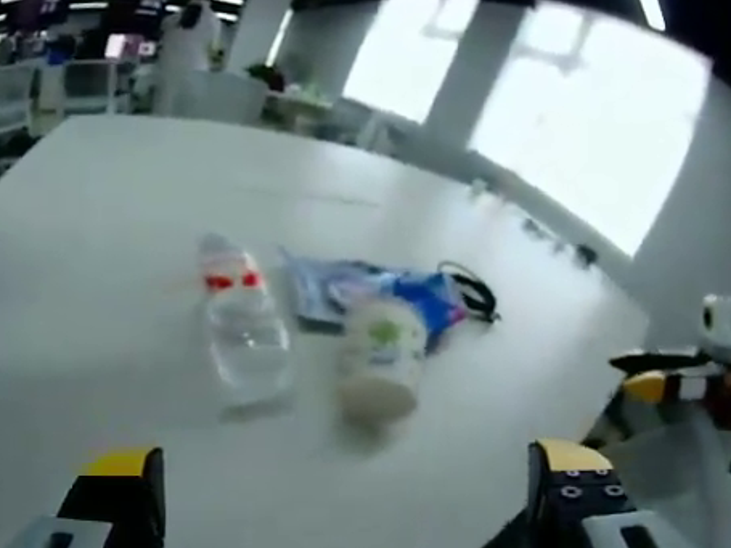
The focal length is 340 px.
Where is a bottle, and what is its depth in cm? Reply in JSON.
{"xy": [248, 336], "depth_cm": 23.2}
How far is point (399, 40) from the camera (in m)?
3.131
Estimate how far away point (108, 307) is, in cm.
24.6
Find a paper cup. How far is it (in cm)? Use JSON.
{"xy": [384, 344], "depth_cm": 24.7}
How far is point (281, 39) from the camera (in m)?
4.867
